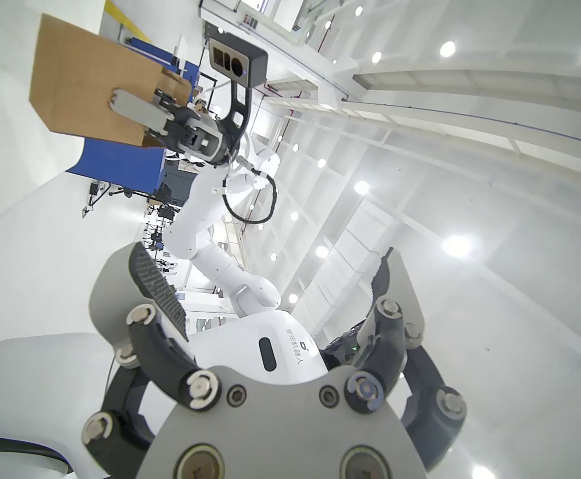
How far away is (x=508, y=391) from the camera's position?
2247 millimetres

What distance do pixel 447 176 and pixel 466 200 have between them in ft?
1.709

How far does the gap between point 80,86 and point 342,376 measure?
25.9 cm

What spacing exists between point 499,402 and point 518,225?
2.174 meters

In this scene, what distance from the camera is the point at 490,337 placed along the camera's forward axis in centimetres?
249.8

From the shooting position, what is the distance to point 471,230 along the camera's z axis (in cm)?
298.8

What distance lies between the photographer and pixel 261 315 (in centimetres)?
50.6

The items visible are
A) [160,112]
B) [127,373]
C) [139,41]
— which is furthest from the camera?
[139,41]

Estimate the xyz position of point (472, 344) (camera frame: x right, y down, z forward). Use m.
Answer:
(2.451, 1.284, 2.656)

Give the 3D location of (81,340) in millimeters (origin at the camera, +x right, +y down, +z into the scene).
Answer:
(-347, 163, 351)

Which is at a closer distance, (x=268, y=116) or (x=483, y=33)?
(x=483, y=33)

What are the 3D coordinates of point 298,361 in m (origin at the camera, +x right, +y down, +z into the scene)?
(0.030, 0.224, 0.415)

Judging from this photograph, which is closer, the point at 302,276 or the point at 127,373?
the point at 127,373

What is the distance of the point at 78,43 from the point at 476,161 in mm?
4319

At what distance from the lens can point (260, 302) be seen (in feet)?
2.071

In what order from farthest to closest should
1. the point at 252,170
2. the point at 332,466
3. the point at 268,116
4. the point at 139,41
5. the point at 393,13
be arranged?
the point at 268,116, the point at 393,13, the point at 139,41, the point at 252,170, the point at 332,466

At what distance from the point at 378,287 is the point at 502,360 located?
3669 mm

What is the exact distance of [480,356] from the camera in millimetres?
2555

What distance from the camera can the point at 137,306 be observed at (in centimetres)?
7.7

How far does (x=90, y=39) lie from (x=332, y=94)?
659.1cm

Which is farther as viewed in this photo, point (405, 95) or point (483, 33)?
point (405, 95)

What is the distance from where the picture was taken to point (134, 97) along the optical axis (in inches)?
7.23

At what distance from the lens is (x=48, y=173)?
15.02 inches
